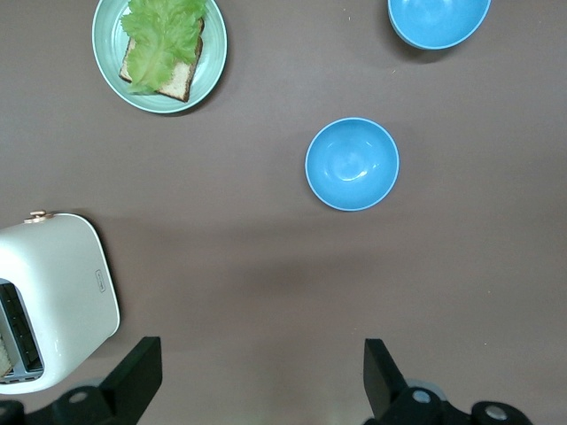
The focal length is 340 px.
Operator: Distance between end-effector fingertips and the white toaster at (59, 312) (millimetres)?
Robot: 420 mm.
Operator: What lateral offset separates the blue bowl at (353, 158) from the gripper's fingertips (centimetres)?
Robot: 11.3 cm to the right.
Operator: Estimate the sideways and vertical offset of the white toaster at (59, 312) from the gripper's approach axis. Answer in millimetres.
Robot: 294 mm to the left, 92 mm down.
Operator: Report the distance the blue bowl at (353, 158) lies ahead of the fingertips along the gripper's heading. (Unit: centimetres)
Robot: 38.0 cm.
